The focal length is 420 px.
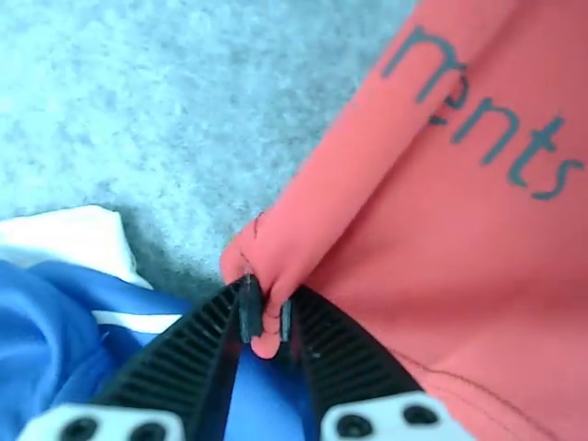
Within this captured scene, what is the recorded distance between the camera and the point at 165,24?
0.436 ft

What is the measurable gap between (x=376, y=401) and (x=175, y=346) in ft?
0.150

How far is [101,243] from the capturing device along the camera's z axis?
146 mm

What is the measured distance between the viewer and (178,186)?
14.9cm

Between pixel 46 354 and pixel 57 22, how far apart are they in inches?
4.34

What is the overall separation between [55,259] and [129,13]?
0.287 ft

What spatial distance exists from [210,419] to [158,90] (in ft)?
0.338

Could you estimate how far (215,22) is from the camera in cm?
13.2

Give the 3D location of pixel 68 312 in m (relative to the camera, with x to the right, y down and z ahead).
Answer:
(-0.074, 0.033, 0.143)

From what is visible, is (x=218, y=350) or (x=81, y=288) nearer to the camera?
(x=218, y=350)

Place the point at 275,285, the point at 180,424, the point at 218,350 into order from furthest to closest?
the point at 275,285
the point at 218,350
the point at 180,424

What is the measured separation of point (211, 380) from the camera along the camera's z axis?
3.43 inches

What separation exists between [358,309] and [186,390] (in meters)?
0.081

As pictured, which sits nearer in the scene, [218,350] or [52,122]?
[218,350]

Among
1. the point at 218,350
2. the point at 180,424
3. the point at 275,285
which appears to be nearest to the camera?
the point at 180,424

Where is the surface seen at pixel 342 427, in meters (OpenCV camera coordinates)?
(0.010, 0.037, 0.073)

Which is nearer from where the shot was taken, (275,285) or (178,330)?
(178,330)

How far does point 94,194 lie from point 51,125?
2.7cm

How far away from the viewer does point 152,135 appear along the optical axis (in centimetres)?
14.5

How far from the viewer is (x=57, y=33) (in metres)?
0.136

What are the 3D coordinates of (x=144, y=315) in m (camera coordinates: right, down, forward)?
(-0.049, 0.035, 0.147)

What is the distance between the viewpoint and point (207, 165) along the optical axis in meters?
0.147

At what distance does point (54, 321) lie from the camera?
0.138 meters
